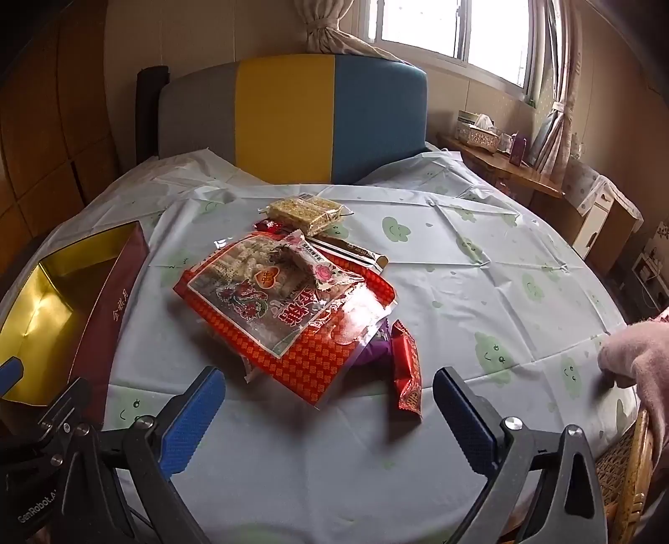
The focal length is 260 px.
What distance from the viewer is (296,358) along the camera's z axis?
0.601 ft

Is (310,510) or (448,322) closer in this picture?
(310,510)

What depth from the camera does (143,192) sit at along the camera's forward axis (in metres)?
0.468

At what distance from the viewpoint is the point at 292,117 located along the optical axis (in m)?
0.782

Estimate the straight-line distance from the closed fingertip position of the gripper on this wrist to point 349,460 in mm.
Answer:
89

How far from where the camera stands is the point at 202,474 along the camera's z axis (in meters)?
0.135

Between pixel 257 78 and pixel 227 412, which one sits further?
pixel 257 78

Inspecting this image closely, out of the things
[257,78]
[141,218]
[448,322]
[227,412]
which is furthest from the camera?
[257,78]

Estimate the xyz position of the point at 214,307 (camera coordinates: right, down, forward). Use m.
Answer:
(-0.103, 0.014, 0.217)

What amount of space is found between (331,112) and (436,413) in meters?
0.968

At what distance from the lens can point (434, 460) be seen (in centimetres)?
15.3

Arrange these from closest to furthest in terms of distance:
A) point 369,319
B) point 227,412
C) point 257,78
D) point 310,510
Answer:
point 310,510 < point 227,412 < point 369,319 < point 257,78

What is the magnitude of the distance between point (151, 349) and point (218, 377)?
0.523ft

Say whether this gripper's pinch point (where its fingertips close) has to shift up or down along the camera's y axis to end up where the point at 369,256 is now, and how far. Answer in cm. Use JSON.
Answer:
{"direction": "up", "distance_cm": 7.9}

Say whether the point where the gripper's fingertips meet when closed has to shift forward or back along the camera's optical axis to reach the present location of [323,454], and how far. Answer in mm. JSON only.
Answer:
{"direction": "forward", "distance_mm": 29}

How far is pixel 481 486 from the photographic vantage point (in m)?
0.132

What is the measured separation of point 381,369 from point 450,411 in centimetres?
12.6

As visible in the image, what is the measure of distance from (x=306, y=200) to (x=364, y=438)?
327 mm

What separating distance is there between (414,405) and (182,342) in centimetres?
21.1

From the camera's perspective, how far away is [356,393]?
7.69 inches

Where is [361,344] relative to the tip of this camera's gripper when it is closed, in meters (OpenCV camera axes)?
(0.024, 0.003, 0.062)

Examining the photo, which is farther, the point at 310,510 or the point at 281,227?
the point at 281,227

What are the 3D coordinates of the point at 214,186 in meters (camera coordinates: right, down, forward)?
(-0.250, -0.230, 0.489)

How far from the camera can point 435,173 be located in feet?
2.404

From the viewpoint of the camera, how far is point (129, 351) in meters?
0.195

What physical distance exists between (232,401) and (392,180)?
34.27 inches

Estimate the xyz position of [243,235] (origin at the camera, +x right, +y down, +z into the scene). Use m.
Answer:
(-0.119, -0.079, 0.340)
